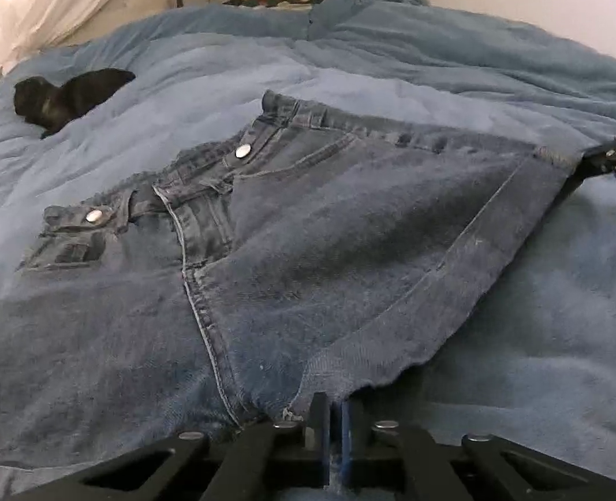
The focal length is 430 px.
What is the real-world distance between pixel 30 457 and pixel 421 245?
300mm

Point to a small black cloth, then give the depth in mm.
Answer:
(68, 96), 979 mm

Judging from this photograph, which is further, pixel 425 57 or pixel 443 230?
pixel 425 57

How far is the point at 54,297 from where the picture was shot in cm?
32.5

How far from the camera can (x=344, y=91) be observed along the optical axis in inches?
20.88

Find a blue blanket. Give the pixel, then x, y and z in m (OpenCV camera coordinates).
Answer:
(599, 307), at (0.183, 0.031, 0.222)

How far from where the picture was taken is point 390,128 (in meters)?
0.388

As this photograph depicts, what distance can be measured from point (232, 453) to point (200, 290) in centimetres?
21.5

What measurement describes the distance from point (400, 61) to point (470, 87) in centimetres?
28.5

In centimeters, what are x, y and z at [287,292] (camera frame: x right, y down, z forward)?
(-1.3, 2.7, 27.3)

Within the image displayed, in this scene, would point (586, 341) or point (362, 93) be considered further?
point (362, 93)

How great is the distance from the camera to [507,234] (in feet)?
0.878

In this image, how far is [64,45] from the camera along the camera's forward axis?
138.5 centimetres

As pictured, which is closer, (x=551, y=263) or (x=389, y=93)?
(x=551, y=263)

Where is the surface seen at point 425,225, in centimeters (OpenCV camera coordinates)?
(7.9, -1.8, 28.4)

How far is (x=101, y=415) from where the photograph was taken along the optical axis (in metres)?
0.230

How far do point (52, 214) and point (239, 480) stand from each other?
18.93 inches

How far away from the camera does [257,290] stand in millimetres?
279

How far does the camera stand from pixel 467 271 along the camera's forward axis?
25.0cm
